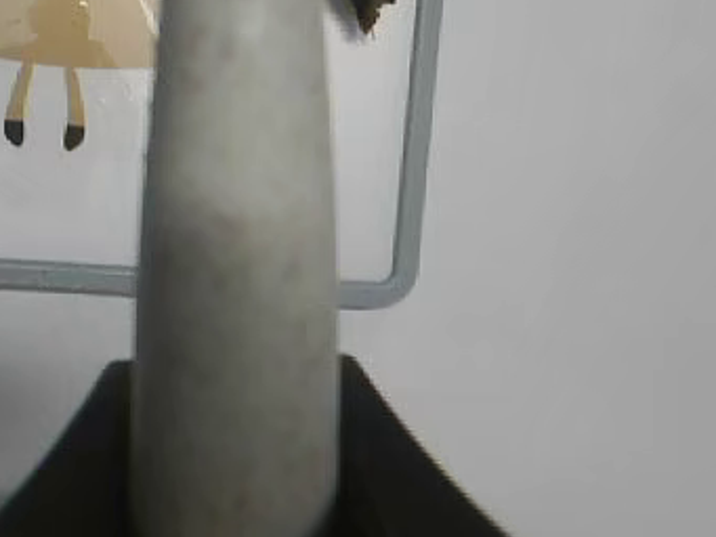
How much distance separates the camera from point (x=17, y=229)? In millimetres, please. 289 millimetres
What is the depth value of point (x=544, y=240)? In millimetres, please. 340 millimetres
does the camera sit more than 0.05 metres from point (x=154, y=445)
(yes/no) yes
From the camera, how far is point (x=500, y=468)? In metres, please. 0.348 metres
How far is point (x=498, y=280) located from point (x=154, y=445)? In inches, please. 10.1 inches
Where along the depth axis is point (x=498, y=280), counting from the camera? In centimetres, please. 33.8 centimetres
